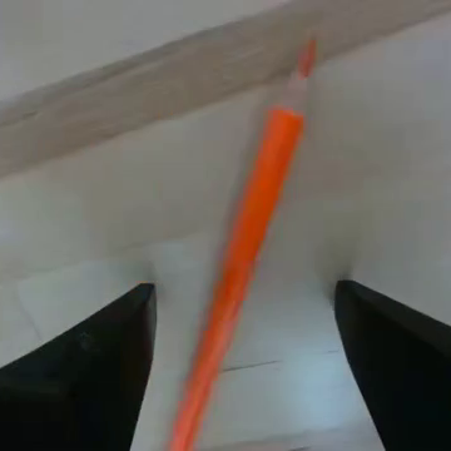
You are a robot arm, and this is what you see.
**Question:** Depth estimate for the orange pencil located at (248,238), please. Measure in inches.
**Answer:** 4.0

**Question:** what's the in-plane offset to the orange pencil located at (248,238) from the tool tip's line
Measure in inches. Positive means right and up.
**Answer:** [0.0, 0.7]

